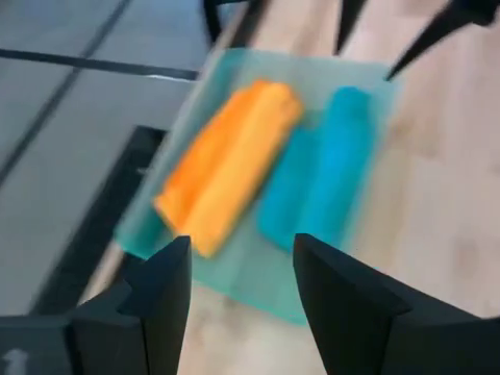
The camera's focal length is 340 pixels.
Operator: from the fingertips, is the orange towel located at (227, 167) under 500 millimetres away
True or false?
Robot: True.
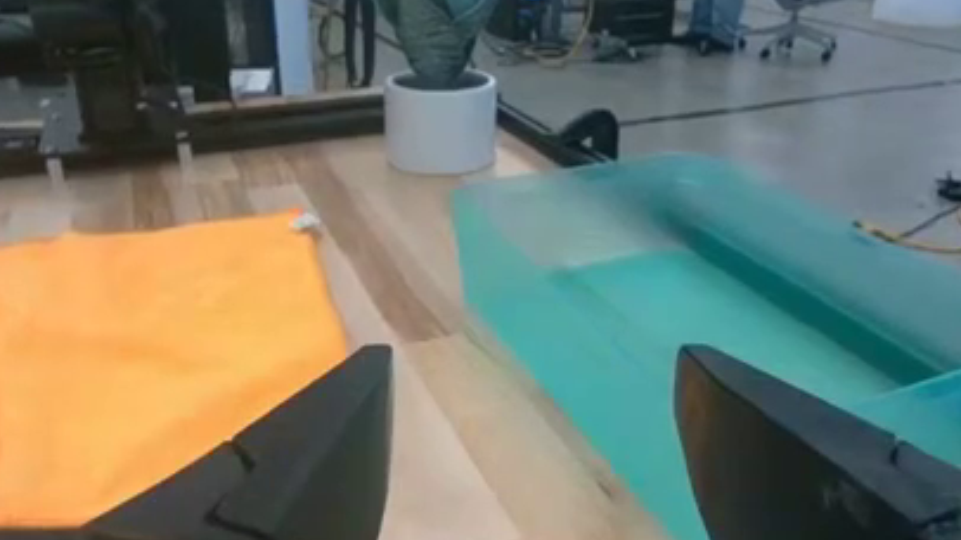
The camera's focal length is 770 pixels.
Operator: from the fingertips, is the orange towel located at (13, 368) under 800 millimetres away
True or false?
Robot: True.
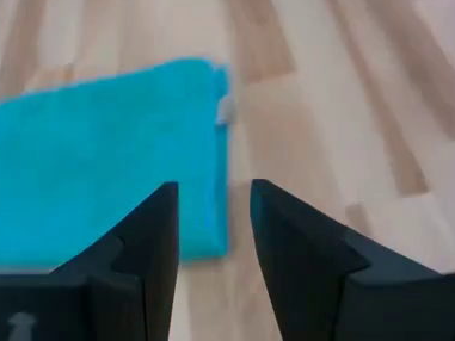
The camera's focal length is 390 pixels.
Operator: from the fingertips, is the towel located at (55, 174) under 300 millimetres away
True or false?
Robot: True.
